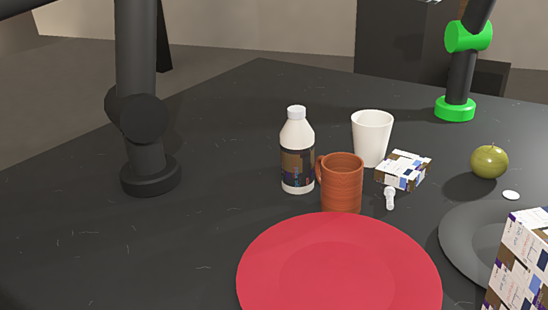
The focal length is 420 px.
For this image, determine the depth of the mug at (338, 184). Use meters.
approximately 0.647 m

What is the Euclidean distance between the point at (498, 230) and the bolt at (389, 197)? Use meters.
approximately 0.167 m

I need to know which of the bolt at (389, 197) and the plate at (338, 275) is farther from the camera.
the bolt

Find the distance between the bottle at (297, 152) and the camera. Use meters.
approximately 0.705 m

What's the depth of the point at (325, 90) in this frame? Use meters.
approximately 1.179 m

